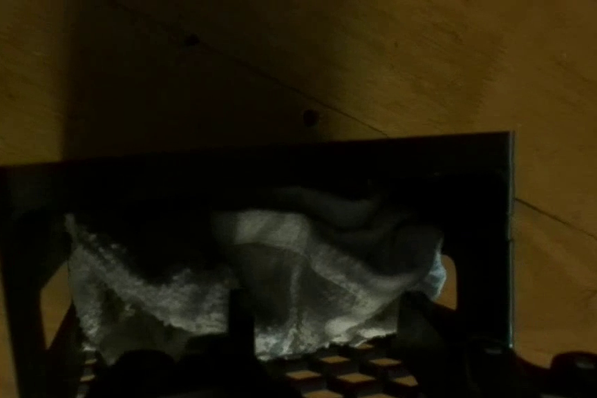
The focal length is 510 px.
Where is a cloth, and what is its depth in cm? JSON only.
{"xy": [327, 256], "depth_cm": 16.6}
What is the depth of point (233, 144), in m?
0.253
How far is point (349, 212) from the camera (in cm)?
17.1
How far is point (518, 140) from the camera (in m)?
0.285
